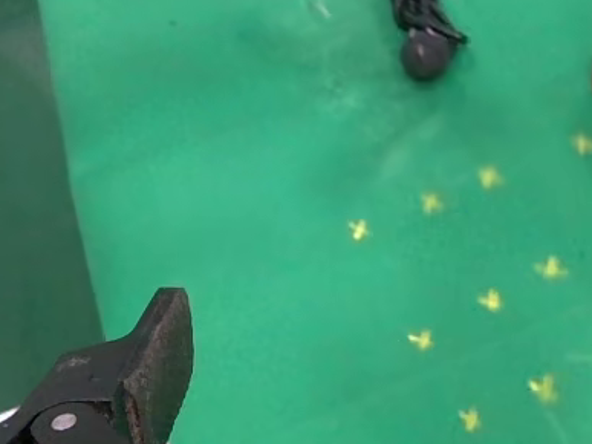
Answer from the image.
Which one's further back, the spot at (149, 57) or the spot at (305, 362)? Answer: The spot at (149, 57).
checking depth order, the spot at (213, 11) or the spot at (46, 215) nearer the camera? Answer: The spot at (213, 11).
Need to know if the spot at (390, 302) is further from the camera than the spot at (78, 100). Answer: No.
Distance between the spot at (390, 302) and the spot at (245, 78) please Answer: 23.0 cm.
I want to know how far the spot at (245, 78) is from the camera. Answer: 54.5 cm.
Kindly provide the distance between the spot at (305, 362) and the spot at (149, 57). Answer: 30.7 cm.
